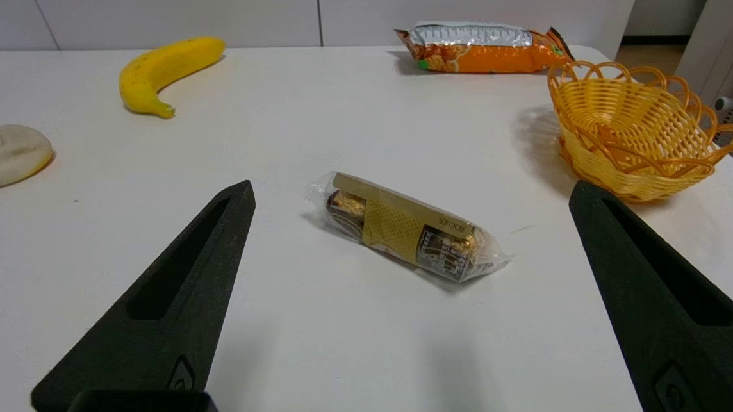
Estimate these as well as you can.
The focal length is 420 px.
Question: Where along the depth axis is the basket at (634, 129), counting from the camera? In cm, please. Tell me briefly.
Answer: Somewhere near 36 cm.

Question: depth of the gold-wrapped chocolate pack at (404, 227)
In cm, please. Answer in a sentence.
Answer: It's about 25 cm away.

Question: Estimate the distance between the camera and the point at (586, 88). In cm, please. Tell me briefly.
Answer: 37 cm.

Question: What is the distance between the camera and the point at (611, 294)? In cm, please. Tell me briefly.
Answer: Roughly 9 cm from the viewpoint.

Question: What distance is the point at (336, 248) from the camera at? In cm, please. Tell me briefly.
Answer: Somewhere near 28 cm.

